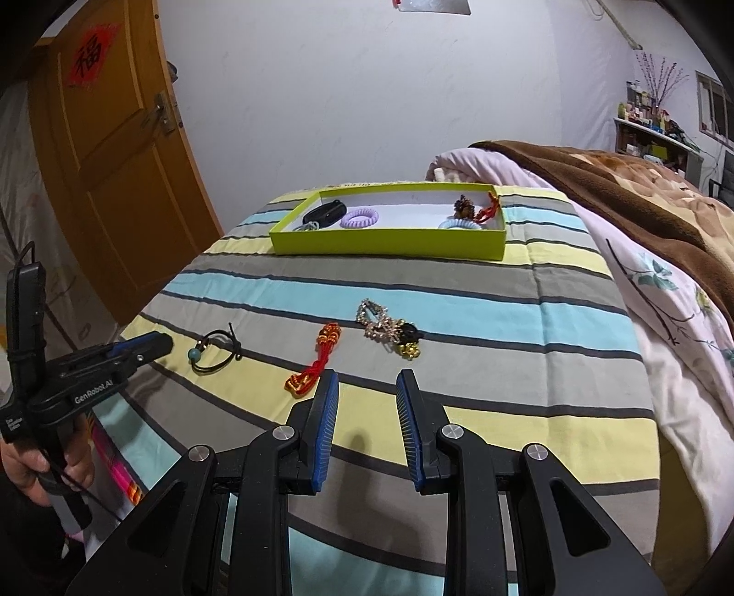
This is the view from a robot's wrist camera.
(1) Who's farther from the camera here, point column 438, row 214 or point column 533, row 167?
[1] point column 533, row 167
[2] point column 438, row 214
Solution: 1
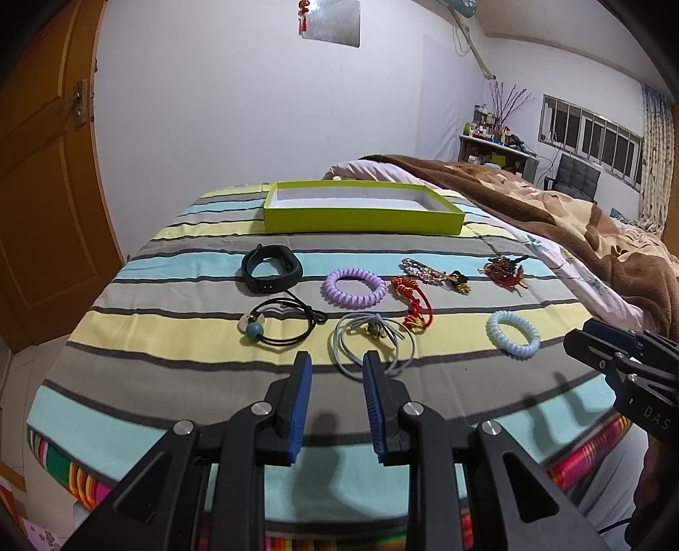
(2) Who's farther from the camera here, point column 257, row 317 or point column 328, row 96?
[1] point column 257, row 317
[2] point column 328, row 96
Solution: 2
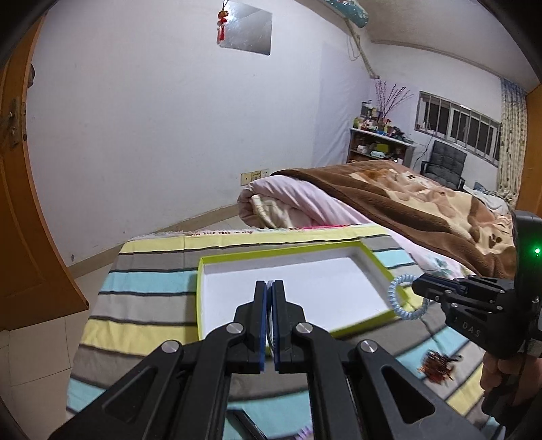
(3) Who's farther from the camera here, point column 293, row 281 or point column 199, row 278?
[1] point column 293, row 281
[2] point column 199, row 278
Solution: 1
